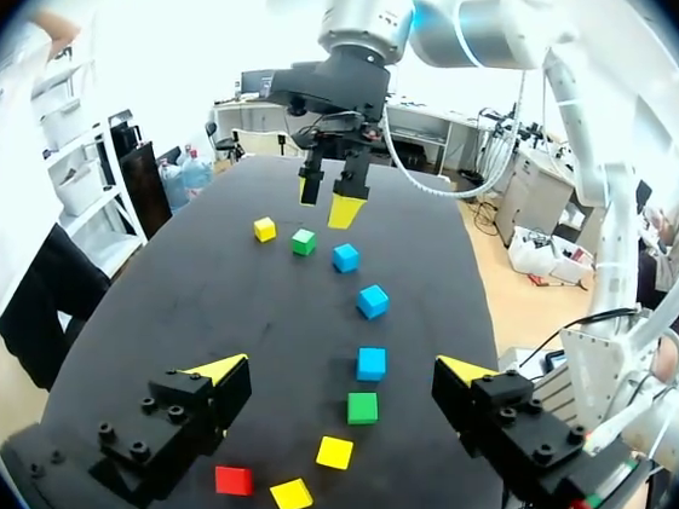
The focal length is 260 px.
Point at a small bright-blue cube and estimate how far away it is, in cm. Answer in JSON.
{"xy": [373, 300], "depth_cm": 33.9}
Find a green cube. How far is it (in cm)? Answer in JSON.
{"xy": [362, 403], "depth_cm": 23.9}
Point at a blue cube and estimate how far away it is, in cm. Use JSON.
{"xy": [370, 364], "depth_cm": 27.2}
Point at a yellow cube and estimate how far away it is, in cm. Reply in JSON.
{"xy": [335, 451], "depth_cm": 20.0}
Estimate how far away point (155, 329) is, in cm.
30.3
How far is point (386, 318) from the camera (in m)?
0.354
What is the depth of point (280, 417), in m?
0.245
